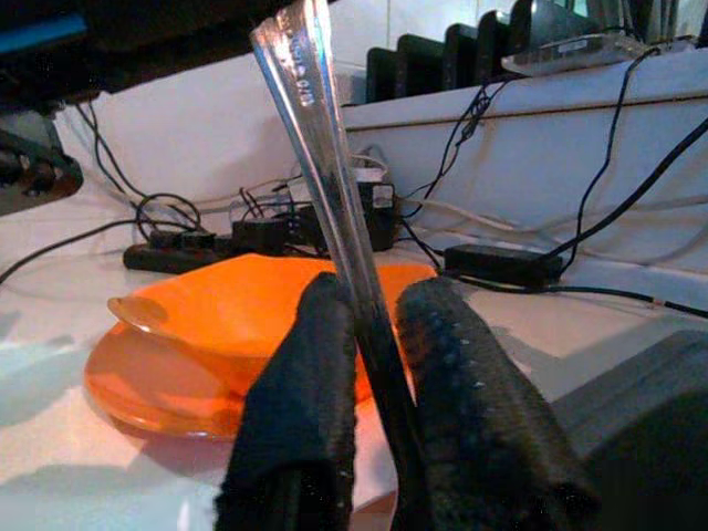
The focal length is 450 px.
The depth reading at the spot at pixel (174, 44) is 3.2 inches.
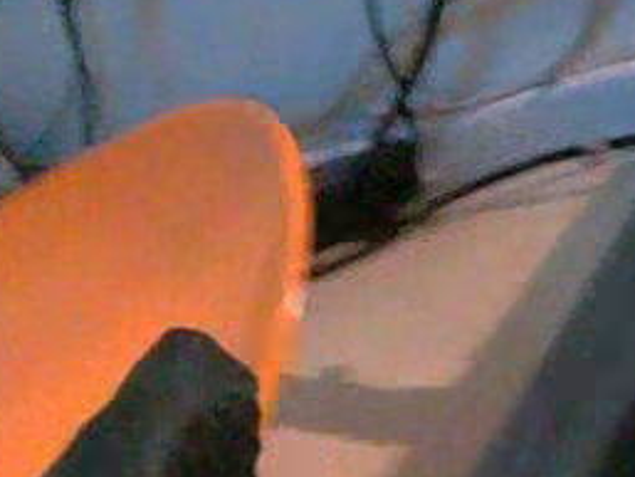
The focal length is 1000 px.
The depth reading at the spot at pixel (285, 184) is 7.8 inches.
